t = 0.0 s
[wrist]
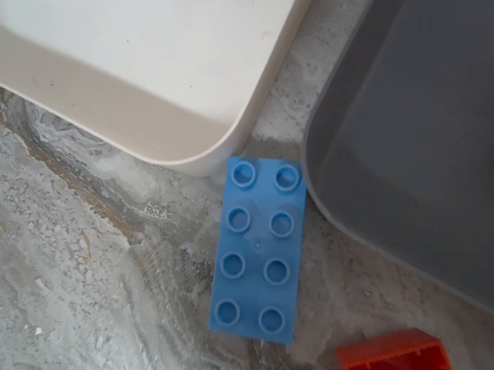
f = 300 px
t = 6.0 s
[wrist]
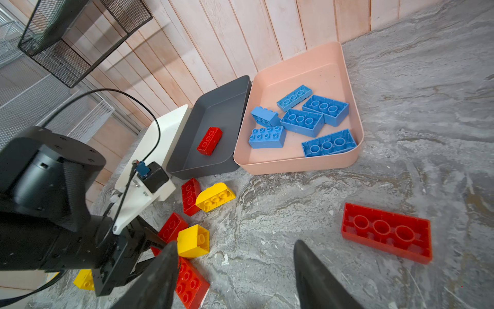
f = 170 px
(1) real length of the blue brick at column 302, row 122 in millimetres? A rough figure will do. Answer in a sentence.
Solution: The span of the blue brick at column 302, row 122 along its longest direction is 69 mm.
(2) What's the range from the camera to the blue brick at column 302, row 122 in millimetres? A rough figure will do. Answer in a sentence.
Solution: As far as I can tell, the blue brick at column 302, row 122 is 289 mm from the camera.
